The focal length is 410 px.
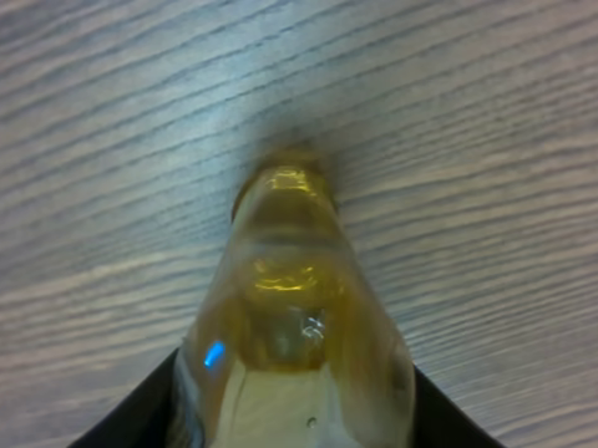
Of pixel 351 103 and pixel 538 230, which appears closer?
pixel 351 103

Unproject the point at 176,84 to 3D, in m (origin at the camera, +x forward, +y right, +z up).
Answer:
(0.182, -0.055, 0.063)

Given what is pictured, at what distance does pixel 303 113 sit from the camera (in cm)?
18.8

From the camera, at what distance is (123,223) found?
198mm

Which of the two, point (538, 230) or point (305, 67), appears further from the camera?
point (538, 230)

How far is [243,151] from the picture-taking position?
0.191 metres

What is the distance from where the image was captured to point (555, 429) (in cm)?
24.2

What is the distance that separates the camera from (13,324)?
210mm

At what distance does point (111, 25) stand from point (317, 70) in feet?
0.301

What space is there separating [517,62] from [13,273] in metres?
0.266

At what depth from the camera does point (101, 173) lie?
0.191 meters

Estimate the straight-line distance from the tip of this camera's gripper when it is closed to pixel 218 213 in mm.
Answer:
118

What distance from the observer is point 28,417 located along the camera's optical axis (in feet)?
0.737

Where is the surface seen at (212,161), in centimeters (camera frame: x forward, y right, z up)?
(19.2, -4.1, 3.0)

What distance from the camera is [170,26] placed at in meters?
0.176

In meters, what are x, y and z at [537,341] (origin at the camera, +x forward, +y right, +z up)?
(0.226, 0.135, -0.067)

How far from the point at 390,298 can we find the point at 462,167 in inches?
3.01

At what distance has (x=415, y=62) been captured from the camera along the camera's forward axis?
0.184m

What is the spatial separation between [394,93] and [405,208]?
0.056 m

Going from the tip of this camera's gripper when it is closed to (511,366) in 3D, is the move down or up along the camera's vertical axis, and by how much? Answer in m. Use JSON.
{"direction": "down", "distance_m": 0.047}

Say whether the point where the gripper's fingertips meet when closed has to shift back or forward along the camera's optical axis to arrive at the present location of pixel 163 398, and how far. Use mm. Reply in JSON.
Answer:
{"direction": "back", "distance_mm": 25}

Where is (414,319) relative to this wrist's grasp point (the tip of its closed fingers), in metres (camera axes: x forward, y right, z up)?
(0.124, 0.062, -0.017)

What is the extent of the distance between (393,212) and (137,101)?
0.132 meters

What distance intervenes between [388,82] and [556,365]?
0.187 meters
